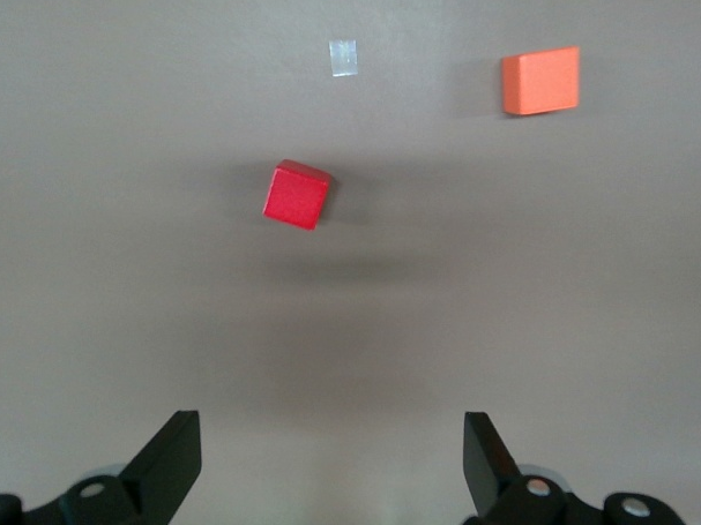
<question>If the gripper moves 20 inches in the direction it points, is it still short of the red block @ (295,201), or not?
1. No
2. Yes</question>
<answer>1</answer>
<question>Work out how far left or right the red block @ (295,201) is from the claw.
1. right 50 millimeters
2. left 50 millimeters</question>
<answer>2</answer>
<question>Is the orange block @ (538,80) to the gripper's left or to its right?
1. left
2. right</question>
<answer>2</answer>
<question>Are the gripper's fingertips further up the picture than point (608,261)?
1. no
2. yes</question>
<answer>1</answer>
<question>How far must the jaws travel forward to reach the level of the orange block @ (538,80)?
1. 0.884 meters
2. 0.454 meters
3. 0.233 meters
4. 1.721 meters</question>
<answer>3</answer>
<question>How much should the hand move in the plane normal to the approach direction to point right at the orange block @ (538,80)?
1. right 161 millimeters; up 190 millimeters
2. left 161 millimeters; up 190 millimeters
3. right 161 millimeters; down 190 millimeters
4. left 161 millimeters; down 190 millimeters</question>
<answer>1</answer>
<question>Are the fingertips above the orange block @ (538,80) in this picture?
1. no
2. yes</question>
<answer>1</answer>
